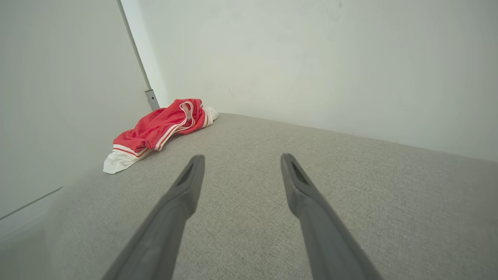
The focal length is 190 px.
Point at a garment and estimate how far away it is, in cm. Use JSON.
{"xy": [159, 129], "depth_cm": 44.8}
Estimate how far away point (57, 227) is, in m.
0.30
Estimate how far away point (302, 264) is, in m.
0.17
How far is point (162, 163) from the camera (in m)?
0.37
